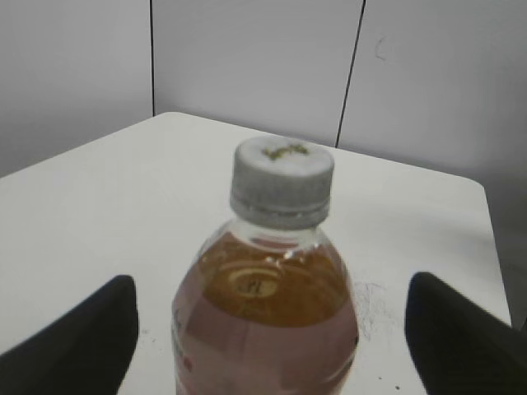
Compute the depth of the white-grey cap in camera coordinates. Give it in inches. Round it. Leave out the unit.
4

